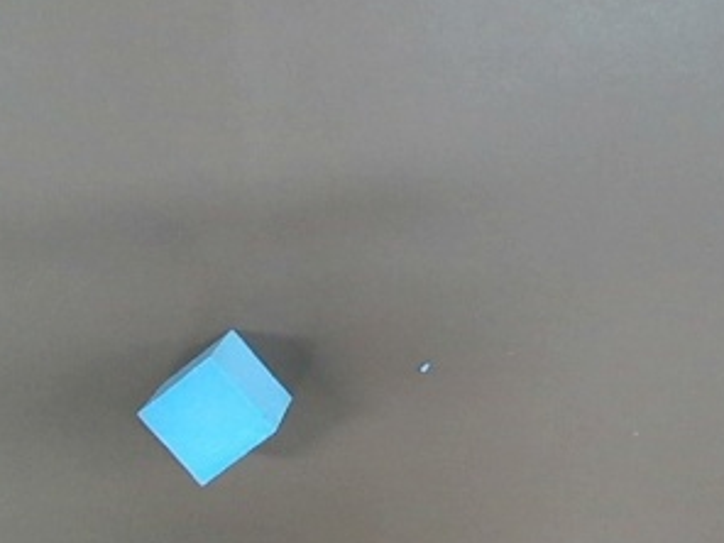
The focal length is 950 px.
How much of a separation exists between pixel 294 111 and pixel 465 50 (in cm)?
11.3

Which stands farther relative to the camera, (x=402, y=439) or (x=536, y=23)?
(x=402, y=439)

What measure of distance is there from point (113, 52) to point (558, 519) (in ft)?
1.371

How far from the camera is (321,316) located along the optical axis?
2.033 feet

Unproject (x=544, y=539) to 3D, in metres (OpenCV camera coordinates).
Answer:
(0.124, 0.181, 0.636)

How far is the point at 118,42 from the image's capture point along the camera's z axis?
1.957 ft

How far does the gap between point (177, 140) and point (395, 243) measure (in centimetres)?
15.1

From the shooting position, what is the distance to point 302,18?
58.2cm

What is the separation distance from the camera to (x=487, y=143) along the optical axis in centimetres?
58.6

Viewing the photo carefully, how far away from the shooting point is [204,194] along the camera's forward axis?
0.611m

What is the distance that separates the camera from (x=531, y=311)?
605mm

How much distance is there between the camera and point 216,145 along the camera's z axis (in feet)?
1.980

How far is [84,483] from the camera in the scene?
66.0cm

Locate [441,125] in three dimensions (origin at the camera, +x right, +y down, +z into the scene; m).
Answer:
(0.050, -0.091, 0.586)

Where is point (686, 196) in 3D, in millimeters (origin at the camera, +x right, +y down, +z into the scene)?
(204, -47, 580)

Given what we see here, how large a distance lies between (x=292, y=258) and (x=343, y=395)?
0.097 meters

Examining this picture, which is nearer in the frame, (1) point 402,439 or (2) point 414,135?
(2) point 414,135

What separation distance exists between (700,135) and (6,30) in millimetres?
436

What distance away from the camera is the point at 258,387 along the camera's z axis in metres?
0.598

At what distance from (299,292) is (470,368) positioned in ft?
0.398
